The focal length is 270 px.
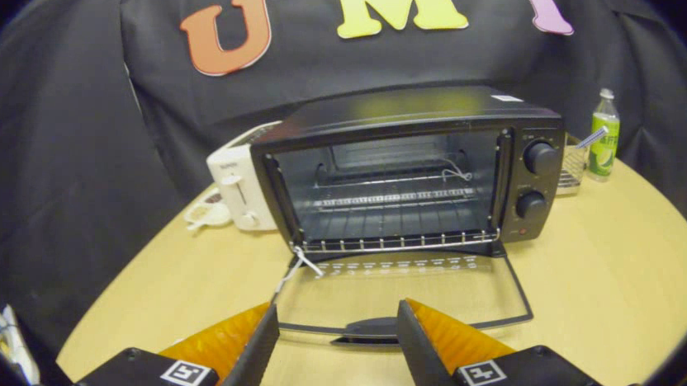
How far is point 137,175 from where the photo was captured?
0.706 m

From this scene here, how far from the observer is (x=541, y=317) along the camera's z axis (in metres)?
0.190

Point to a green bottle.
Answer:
[604, 135]

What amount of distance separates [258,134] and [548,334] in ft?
1.917

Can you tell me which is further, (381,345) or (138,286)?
(138,286)

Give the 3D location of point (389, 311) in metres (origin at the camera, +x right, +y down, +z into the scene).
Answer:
(0.048, 0.140, 0.252)

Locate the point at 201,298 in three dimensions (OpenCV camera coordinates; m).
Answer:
(-0.193, 0.162, 0.306)

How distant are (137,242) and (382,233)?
816mm

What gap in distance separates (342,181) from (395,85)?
364mm

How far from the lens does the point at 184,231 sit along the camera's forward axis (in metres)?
0.490

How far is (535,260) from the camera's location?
0.854 feet

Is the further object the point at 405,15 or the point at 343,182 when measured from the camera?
the point at 405,15

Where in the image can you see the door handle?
(374,329)

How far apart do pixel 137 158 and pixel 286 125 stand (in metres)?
0.735

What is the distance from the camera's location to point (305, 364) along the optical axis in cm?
20.7

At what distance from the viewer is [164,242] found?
0.464 m

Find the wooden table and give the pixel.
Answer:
(613,286)

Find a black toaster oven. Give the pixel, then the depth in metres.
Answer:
[415,171], 0.430 metres

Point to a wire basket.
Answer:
(572, 167)

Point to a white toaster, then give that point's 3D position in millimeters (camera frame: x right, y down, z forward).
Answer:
(238,183), at (-160, -18, 391)

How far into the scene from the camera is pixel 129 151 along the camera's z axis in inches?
26.64

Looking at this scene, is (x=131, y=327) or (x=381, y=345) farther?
(x=131, y=327)

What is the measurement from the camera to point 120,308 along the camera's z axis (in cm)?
28.9
